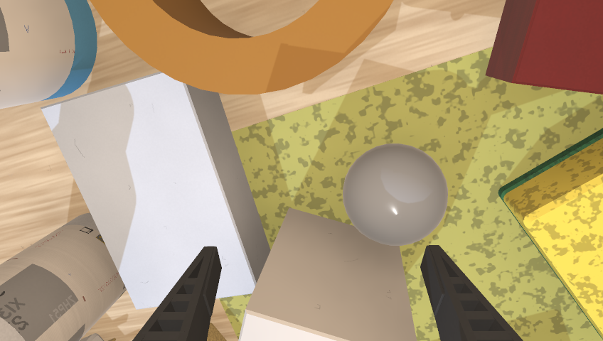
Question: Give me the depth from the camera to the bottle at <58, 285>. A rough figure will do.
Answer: About 16 cm.

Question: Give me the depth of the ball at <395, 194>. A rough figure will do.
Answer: About 14 cm.

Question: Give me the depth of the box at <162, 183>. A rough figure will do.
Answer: About 16 cm.

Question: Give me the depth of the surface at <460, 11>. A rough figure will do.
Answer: About 15 cm.

